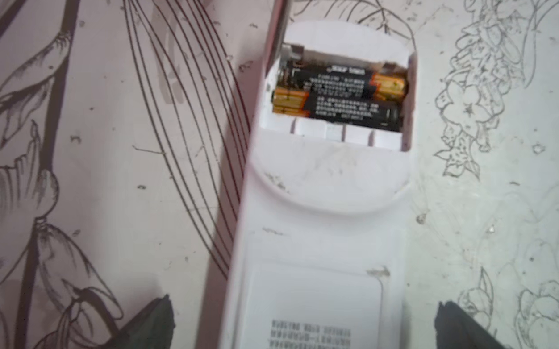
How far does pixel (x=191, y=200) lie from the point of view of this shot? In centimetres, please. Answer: 11.5 cm.
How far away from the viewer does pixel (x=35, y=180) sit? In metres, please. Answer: Maybe 0.118 m.
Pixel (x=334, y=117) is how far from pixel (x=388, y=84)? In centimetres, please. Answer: Approximately 2.3 cm.
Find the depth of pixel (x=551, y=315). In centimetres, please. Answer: 10.6 cm or so.
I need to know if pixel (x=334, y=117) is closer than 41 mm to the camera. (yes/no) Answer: No
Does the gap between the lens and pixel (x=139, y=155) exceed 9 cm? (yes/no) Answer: Yes
